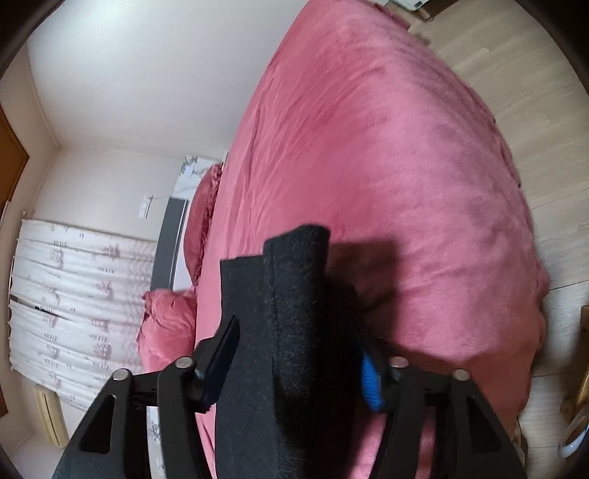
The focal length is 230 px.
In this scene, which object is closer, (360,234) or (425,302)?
(425,302)

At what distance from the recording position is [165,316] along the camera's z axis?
3.477 feet

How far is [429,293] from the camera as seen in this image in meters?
0.082

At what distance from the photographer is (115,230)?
5.409 ft

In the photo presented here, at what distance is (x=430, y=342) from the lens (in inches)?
2.99

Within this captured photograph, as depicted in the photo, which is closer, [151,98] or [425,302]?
[425,302]

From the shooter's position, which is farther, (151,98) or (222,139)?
(222,139)

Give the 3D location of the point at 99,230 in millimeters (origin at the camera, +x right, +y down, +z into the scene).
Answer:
(-1777, -245, 1565)

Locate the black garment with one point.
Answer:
(290, 331)

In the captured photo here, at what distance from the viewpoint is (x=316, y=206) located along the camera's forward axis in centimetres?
17.1

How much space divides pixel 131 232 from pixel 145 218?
0.190 m

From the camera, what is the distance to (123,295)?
5.082 feet

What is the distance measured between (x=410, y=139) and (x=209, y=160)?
2251 millimetres

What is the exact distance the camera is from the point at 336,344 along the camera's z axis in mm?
105

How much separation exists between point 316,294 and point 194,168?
2.237 metres

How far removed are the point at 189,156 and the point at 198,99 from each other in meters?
0.802

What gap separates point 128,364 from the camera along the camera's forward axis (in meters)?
1.438

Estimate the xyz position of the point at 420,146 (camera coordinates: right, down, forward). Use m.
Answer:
(0.067, -0.056, 0.091)
